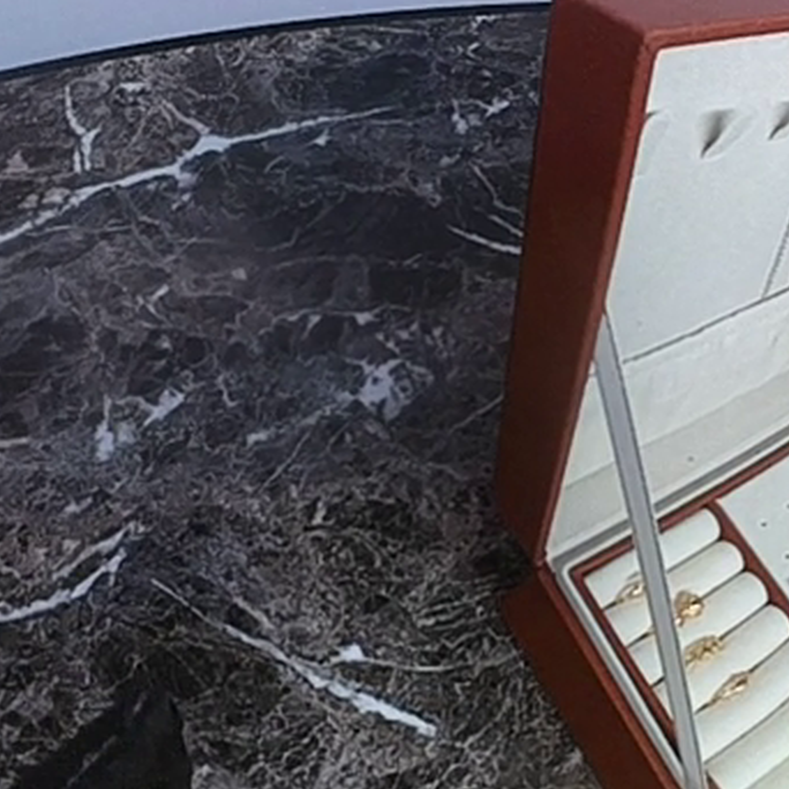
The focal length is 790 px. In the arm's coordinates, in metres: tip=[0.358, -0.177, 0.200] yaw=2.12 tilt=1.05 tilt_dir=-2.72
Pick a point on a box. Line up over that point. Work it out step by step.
Box: pixel (774, 151)
Spot straight below the gripper: (376, 780)
Offset right in the image ~ 0.083 m
Offset up in the image ~ 0.146 m
Image right, in the arm's axes = (cos(yaw), sin(yaw)) = (cos(2.12), sin(2.12)) = (-0.522, 0.853)
Image up, in the arm's axes = (-sin(yaw), cos(yaw)) = (-0.853, -0.522)
Move = offset right * image right + offset up * image up = 0.083 * (-0.522, 0.853) + 0.146 * (-0.853, -0.522) = (-0.168, -0.005) m
New position = tip + move = (0.358, -0.177) + (-0.168, -0.005) = (0.190, -0.182) m
Length of the move = sqrt((-0.168)**2 + (-0.005)**2) = 0.168 m
Lined up before the move (within 0.02 m)? 0.168 >= 0.02, so no
